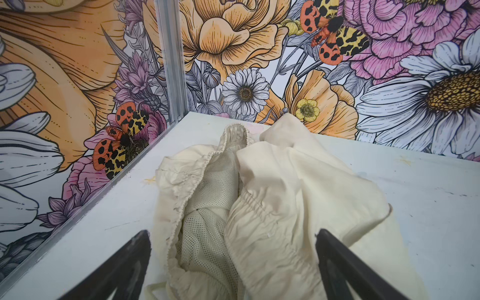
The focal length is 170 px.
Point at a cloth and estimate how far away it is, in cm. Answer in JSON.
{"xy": [299, 191], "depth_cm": 14.7}
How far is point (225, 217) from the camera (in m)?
0.179
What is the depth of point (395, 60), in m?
0.348
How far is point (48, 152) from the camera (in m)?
0.223
